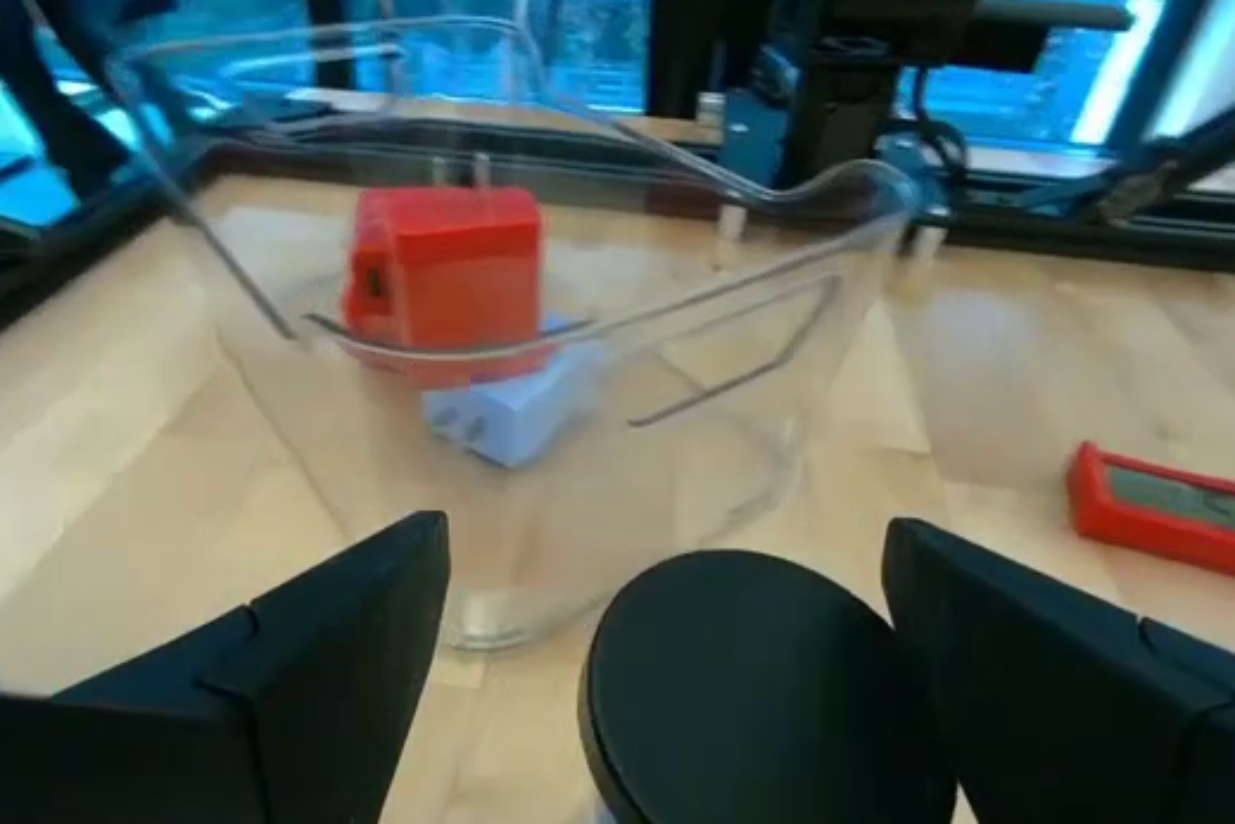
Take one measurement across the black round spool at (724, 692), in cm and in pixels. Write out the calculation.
Actual size ≈ 4.3 cm
Endpoints: (580, 692), (922, 692)
Size in the image = 922 - 580 = 342 px
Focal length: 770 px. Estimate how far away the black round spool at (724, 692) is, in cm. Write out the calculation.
Depth = focal length · actual size / size in the image = 770 · 4.3 / 342 = 9.7 cm
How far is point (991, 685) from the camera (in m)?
0.08
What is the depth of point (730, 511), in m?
0.26
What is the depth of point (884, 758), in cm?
8.8
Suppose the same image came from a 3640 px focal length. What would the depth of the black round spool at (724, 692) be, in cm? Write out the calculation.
Depth = focal length · actual size / size in the image = 3640 · 4.3 / 342 = 45.8 cm
